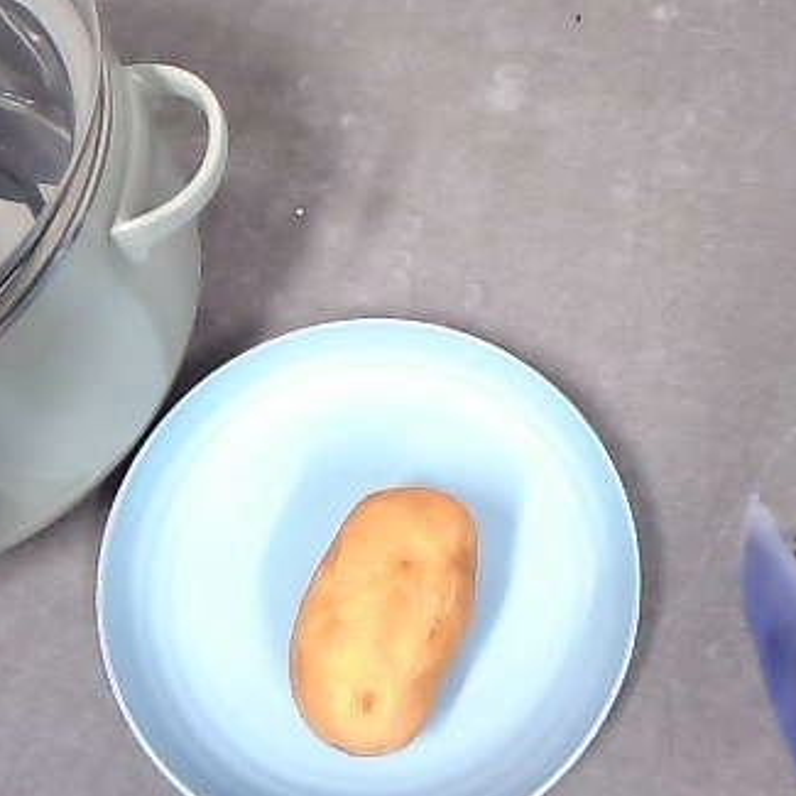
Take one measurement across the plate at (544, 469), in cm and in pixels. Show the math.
Actual size ≈ 20.0 cm
Opposite edges: (96, 604), (641, 568)
Apparent size = √((641 - 96)² + (604 - 568)²) = 546 px
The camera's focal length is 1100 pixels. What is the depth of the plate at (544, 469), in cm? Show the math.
Depth = focal length × actual size / apparent size = 1100 × 20.0 / 546 = 40.3 cm
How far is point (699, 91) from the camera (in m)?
0.513
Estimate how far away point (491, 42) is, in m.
0.540
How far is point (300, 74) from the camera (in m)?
0.545
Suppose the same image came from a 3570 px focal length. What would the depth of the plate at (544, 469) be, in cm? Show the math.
Depth = focal length × actual size / apparent size = 3570 × 20.0 / 546 = 130.8 cm
